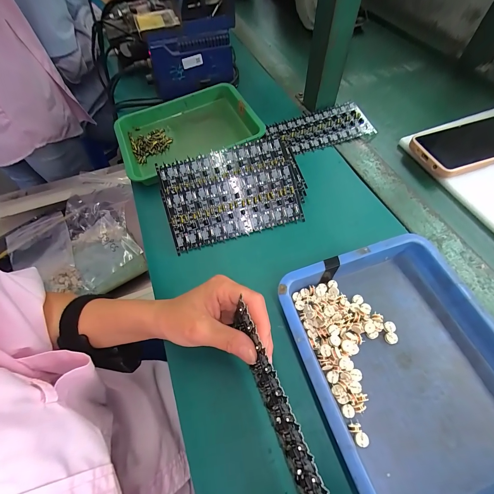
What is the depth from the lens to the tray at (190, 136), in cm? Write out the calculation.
Edges: (123, 161), (258, 116)
Actual size parallel to the image plane ≈ 23.6 cm
Size in pixels = √((258 - 123)² + (161 - 116)²) = 142 px
Focal length ≈ 250 px
Distance = focal length × actual size / size in pixels = 250 × 23.6 / 142 = 41.5 cm
